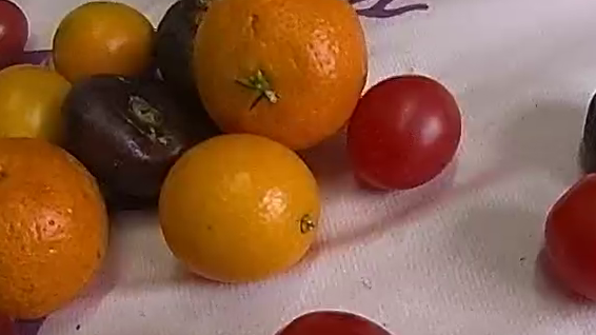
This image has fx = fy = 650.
For grasp planning: is the width of the cherry tomato at (408, 127) more than 1.4cm? -> yes
Centring the cherry tomato at (408, 127) horizontally in the frame: does it need to travel right or left? -> left
